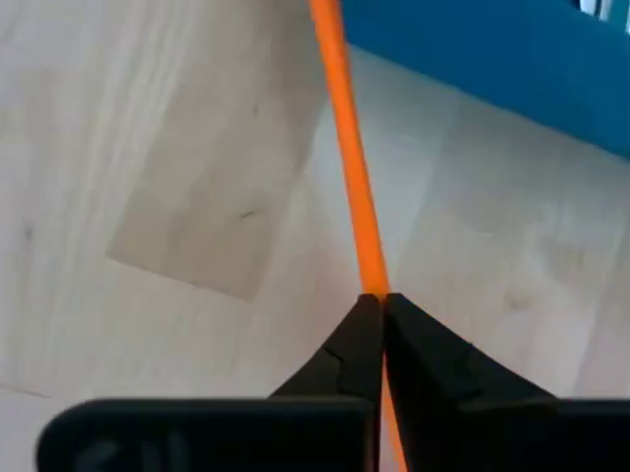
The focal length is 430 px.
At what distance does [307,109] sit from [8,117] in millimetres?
89

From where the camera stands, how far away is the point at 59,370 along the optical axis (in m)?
0.132

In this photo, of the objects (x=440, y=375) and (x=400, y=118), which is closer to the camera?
(x=440, y=375)

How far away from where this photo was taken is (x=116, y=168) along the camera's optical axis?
0.438 feet

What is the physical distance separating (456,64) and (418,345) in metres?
0.102

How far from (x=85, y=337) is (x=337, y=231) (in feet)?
0.282

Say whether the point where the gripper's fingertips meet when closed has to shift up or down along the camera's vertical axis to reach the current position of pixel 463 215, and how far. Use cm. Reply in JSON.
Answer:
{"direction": "up", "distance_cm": 2.7}

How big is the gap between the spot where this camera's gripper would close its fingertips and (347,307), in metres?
0.041

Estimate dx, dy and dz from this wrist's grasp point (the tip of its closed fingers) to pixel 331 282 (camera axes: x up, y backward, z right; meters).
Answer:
(0.003, -0.039, -0.011)

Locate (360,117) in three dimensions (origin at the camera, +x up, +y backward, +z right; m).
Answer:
(0.042, -0.148, 0.016)

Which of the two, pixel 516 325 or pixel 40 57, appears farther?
pixel 516 325

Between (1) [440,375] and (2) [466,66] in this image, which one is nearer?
(1) [440,375]

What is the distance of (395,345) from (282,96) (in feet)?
0.309

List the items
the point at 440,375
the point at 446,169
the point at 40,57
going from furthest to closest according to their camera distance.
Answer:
the point at 446,169, the point at 40,57, the point at 440,375

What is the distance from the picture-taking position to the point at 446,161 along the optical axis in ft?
0.509

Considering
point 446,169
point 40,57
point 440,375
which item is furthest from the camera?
point 446,169

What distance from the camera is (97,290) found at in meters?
0.133

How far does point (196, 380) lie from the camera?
140 mm

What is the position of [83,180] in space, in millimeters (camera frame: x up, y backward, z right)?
(17, -132, -70)

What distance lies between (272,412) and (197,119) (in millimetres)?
120

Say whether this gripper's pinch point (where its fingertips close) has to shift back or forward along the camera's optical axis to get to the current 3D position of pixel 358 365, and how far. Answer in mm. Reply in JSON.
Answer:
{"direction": "back", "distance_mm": 41}

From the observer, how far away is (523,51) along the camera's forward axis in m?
0.117

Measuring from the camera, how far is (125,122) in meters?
0.134

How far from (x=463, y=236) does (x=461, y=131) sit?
0.129 feet

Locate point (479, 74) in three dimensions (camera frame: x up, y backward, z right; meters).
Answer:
(0.054, -0.138, 0.055)

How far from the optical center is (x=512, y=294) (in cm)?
16.2

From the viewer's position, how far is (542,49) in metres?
0.113
